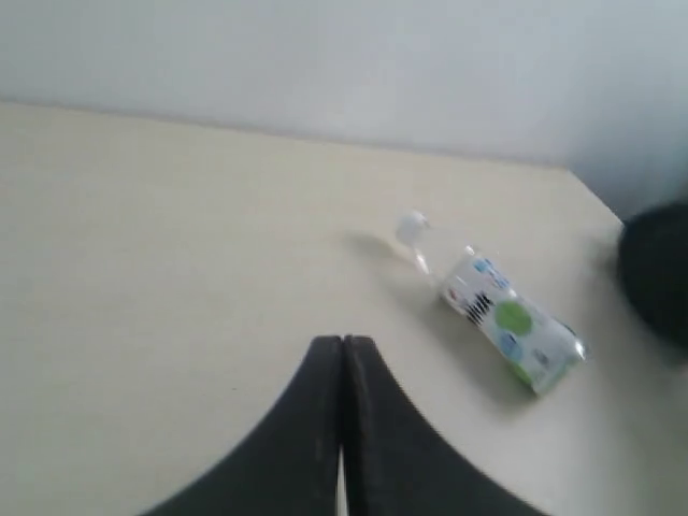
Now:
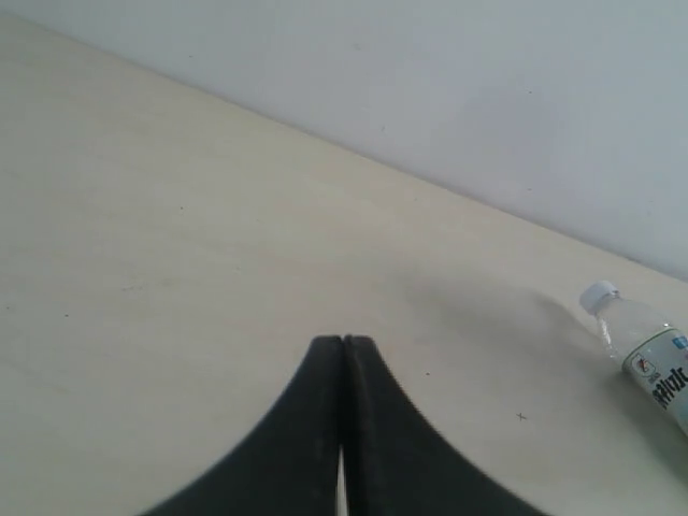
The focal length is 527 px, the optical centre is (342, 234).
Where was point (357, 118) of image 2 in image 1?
[130, 79]
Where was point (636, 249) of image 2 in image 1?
[460, 149]
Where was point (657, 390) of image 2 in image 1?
[468, 315]
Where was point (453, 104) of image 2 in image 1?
[237, 45]
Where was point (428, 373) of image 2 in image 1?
[230, 386]
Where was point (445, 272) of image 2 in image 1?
[254, 247]
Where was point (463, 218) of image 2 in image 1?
[277, 168]
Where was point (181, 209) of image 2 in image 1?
out of view
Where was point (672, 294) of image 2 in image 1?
[495, 187]
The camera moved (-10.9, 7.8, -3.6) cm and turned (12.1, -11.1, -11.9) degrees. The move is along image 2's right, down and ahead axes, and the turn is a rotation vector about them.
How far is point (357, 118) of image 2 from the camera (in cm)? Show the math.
Same point in image 1: (130, 79)
Lens distortion: small
Without the rotation = (130, 79) rotated by (-12.1, 11.1, 11.9) degrees = (269, 172)
Shift in x = 269 - 357 = -88 px
Pixels from centre = 269 - 342 = -73 px
Depth = (focal length × move right - pixels from centre × move ahead) / shift = (527 × (-10.9) - (-73) × (-3.6)) / (-88) = (-5744.3 - 262.8) / (-88) = -6007.1 / (-88) = 68.3 cm
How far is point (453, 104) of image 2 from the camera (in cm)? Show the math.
Same point in image 1: (237, 45)
Lens distortion: small
Without the rotation = (237, 45) rotated by (-12.1, 11.1, 11.9) degrees = (370, 159)
Shift in x = 370 - 453 = -83 px
Pixels from centre = 370 - 342 = 28 px
Depth = (focal length × move right - pixels from centre × move ahead) / shift = (527 × (-10.9) - 28 × (-3.6)) / (-83) = (-5744.3 - (-100.8)) / (-83) = -5643.5 / (-83) = 68.0 cm
